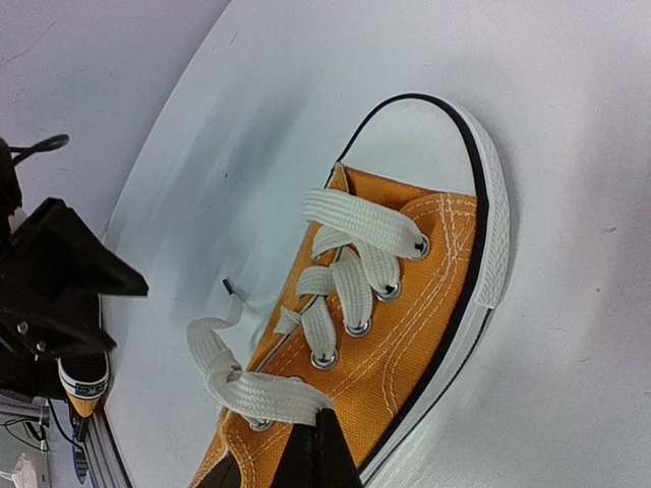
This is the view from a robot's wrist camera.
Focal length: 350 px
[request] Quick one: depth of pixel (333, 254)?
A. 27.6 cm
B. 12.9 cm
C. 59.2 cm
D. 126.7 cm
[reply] B.
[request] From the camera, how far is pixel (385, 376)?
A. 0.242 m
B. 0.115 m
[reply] B.
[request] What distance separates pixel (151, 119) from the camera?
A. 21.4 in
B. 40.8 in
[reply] A.
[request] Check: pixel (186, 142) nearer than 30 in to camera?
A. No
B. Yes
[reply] B.
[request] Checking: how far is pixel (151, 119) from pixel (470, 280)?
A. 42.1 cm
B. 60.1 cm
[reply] B.
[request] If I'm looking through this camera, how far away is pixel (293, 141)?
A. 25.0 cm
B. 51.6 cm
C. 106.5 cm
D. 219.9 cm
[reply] A.
